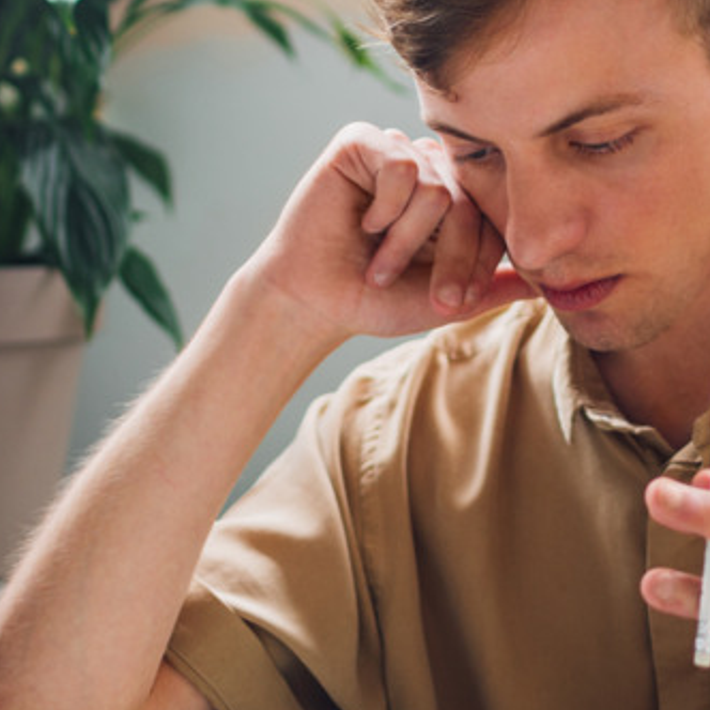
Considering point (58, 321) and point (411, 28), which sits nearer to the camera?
point (411, 28)

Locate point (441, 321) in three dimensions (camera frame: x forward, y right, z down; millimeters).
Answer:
(1146, 62, -24)

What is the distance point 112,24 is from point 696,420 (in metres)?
0.88

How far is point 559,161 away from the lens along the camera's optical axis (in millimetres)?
990

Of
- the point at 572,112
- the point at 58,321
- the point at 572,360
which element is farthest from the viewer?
the point at 58,321

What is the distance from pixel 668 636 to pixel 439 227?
1.05 ft

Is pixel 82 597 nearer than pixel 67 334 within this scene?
Yes

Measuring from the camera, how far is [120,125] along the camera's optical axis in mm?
1804

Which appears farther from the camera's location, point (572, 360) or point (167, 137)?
point (167, 137)

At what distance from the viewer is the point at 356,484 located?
1157 mm

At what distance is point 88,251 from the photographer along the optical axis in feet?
4.92

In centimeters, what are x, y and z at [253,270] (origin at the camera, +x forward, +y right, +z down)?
(114, -7, -6)

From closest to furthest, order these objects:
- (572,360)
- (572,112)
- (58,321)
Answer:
(572,112), (572,360), (58,321)

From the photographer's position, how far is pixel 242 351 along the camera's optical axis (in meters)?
1.11

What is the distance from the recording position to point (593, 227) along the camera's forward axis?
991 millimetres

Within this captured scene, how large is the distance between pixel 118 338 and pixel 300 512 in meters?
0.75

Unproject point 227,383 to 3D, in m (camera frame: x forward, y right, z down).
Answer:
(1.10, -0.09, 0.02)

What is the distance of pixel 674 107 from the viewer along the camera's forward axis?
0.99 m

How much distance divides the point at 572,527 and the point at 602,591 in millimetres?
48

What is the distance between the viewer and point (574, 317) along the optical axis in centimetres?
104

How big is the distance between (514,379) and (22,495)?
61 cm

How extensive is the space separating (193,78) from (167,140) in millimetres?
76

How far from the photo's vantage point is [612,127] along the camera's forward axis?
3.20 feet
